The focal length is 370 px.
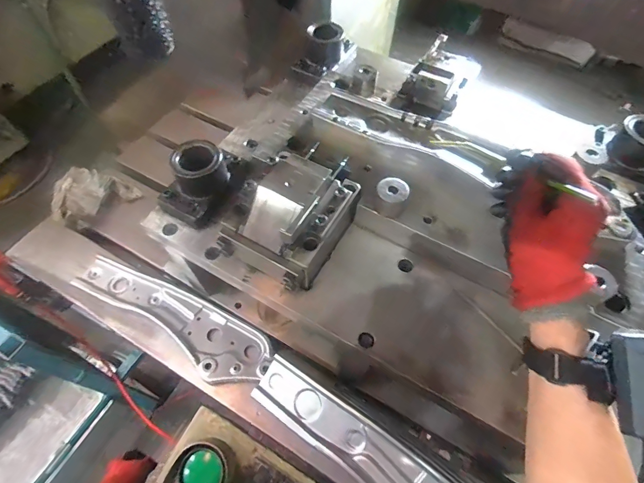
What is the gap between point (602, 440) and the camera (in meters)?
0.27

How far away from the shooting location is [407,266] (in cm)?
50.9

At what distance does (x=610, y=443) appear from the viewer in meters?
0.27

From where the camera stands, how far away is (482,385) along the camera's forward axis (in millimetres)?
430

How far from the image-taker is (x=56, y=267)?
0.77 metres

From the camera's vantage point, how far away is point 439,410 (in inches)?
22.75

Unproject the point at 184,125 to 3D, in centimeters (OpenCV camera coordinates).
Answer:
(-39.8, -33.6, 105.8)

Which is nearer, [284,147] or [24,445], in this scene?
[284,147]

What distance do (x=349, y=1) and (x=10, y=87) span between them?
2.18 metres

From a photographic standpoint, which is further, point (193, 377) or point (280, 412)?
point (193, 377)

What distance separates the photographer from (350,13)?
37.60 inches

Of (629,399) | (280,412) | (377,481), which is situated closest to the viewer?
(629,399)

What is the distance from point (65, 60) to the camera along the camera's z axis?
85.84 inches

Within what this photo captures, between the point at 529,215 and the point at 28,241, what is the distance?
91.0 cm

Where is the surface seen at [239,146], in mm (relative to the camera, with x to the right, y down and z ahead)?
(-137, -159, 610)

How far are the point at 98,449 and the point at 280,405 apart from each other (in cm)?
80.0

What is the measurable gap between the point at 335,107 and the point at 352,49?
0.22 metres

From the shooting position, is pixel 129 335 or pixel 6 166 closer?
pixel 129 335

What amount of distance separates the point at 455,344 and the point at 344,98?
0.40m

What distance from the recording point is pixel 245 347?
664 mm

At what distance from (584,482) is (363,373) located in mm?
322

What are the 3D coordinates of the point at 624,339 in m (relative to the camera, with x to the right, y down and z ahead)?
(0.215, 0.070, 0.261)

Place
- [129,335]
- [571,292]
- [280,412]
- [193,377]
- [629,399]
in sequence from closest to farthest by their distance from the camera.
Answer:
1. [629,399]
2. [571,292]
3. [280,412]
4. [193,377]
5. [129,335]
